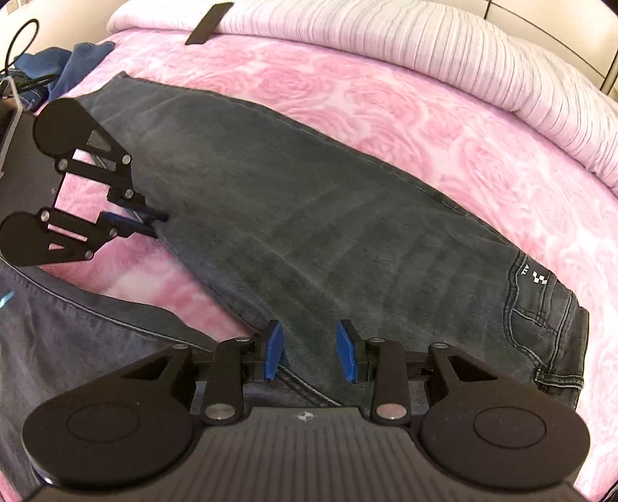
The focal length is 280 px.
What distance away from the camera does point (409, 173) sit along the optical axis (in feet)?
0.967

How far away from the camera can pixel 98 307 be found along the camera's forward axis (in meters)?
0.187

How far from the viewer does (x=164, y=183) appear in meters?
0.269

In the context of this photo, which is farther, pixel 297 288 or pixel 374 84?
pixel 374 84

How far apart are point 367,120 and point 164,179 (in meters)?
0.271

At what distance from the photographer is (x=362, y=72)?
17.28 inches

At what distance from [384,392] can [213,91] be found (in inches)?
18.72

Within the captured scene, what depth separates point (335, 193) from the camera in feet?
0.892

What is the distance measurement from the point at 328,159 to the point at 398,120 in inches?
6.11

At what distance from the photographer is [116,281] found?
0.218 meters

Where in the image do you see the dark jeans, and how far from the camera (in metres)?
(309, 231), 0.247 metres

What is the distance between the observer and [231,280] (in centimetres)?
21.0

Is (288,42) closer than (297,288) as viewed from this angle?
No

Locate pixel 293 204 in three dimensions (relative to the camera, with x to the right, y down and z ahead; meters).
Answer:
(-0.011, -0.059, 0.262)

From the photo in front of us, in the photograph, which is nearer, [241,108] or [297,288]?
[297,288]

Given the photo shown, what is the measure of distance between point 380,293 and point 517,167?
1.130 ft

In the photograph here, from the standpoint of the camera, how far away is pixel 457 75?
41.9 centimetres

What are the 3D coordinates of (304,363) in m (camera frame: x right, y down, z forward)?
(-0.001, 0.056, 0.165)
